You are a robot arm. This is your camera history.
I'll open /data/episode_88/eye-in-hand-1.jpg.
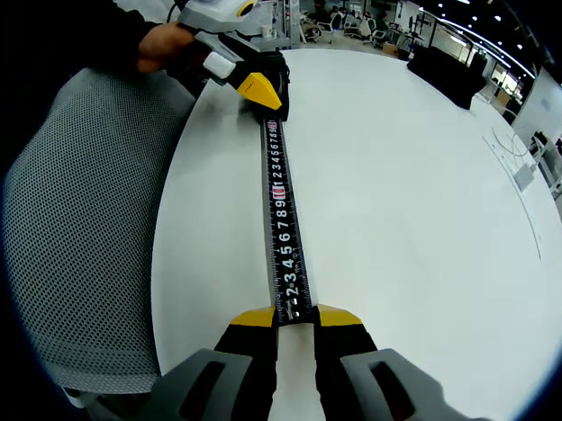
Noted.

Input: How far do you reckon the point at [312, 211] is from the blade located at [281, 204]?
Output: 2.7 cm
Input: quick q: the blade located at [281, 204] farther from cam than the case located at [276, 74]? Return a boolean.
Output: false
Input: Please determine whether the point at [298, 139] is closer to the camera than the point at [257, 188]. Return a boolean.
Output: false
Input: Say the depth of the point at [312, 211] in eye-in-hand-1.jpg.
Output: 15.8 cm
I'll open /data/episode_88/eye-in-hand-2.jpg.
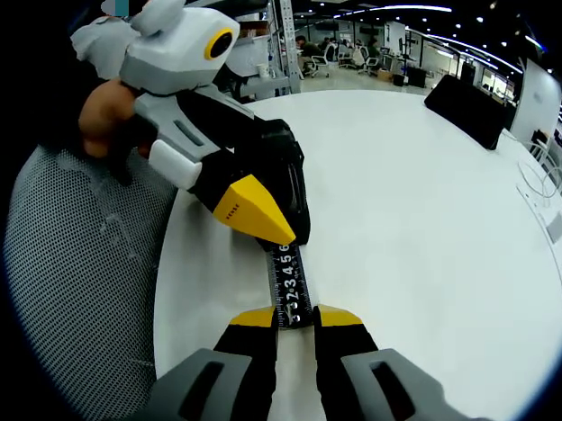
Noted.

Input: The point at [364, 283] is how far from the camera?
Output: 12.5 cm
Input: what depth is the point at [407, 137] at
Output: 24.4 cm
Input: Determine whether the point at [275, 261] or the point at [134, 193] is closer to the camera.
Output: the point at [275, 261]
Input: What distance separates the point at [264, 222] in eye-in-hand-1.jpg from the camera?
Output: 15.6 cm
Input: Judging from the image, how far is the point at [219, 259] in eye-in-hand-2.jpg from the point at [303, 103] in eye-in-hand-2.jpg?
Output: 36.4 cm
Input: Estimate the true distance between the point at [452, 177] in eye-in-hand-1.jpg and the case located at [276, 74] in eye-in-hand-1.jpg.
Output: 24.7 cm
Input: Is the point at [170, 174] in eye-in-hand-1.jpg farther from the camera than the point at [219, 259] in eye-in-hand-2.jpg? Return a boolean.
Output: true
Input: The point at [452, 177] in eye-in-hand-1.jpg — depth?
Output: 16.4 cm
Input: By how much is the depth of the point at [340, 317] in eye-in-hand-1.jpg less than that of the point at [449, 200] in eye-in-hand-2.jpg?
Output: 7.2 cm
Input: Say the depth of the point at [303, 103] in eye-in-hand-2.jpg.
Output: 37.0 cm
